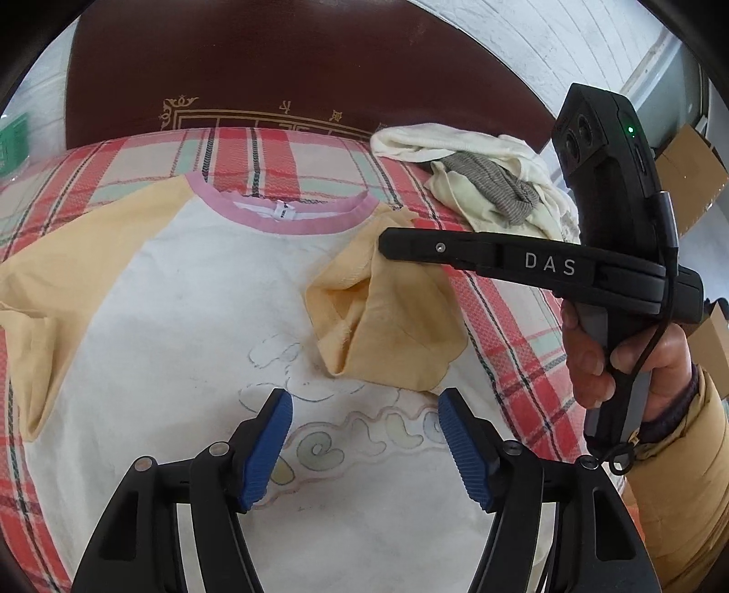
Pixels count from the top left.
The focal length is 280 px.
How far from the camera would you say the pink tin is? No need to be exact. I can't tell, because I don't see any pink tin.
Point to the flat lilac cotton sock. I can't see the flat lilac cotton sock here.
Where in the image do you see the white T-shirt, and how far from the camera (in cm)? 182,329, 12 cm
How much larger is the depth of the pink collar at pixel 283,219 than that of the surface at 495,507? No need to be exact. That's about 14 cm.
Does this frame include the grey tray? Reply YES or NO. NO
